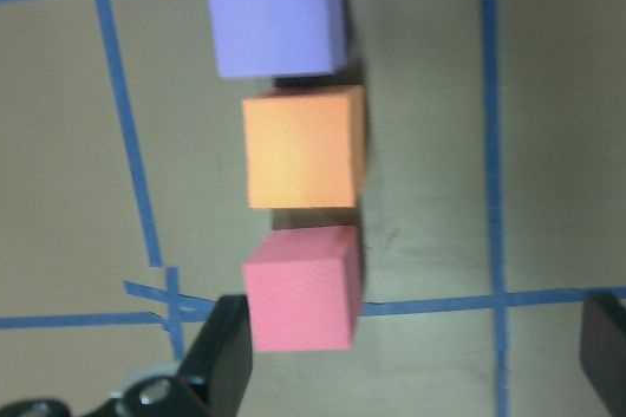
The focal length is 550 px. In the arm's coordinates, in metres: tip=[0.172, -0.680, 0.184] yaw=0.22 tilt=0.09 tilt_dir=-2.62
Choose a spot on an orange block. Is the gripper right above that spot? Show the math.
Orange block: at (304, 132)
Going straight down, the gripper lands at: (429, 151)
Offset right in the picture ≈ -0.069 m
Offset up in the picture ≈ 0.023 m
Picture right, in the arm's axes = (cos(yaw), sin(yaw)) = (cos(0.22), sin(0.22)) = (0.976, 0.218)
Picture up, in the arm's axes = (-sin(yaw), cos(yaw)) = (-0.218, 0.976)
Move = offset right × picture right + offset up × picture up = -0.069 × (0.976, 0.218) + 0.023 × (-0.218, 0.976) = (-0.072, 0.007) m
New position = tip + move = (0.172, -0.680) + (-0.072, 0.007) = (0.100, -0.673) m
Length of the move = √((-0.072)² + 0.007²) = 0.072 m
Lined up (within 0.02 m)? 0.072 ≥ 0.02, so no
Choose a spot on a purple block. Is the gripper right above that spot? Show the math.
Purple block: at (275, 6)
Going straight down, the gripper lands at: (429, 151)
Offset right in the picture ≈ -0.080 m
Offset up in the picture ≈ 0.092 m
Picture right, in the arm's axes = (cos(yaw), sin(yaw)) = (cos(0.22), sin(0.22)) = (0.976, 0.218)
Picture up, in the arm's axes = (-sin(yaw), cos(yaw)) = (-0.218, 0.976)
Move = offset right × picture right + offset up × picture up = -0.080 × (0.976, 0.218) + 0.092 × (-0.218, 0.976) = (-0.098, 0.072) m
New position = tip + move = (0.172, -0.680) + (-0.098, 0.072) = (0.074, -0.608) m
Length of the move = √((-0.098)² + 0.072²) = 0.122 m
Lined up (within 0.02 m)? 0.122 ≥ 0.02, so no
